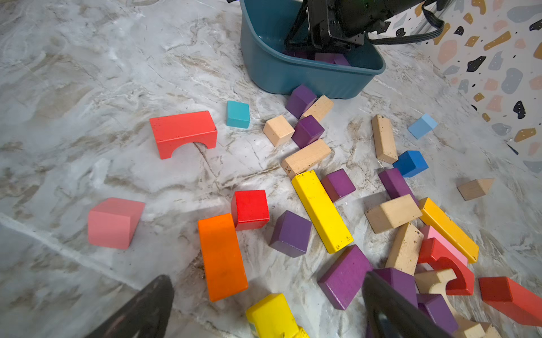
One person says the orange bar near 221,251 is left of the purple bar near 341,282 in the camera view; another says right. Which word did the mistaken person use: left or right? right
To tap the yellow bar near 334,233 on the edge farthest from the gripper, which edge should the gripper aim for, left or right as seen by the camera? right
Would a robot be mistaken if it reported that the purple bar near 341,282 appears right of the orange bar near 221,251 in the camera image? no
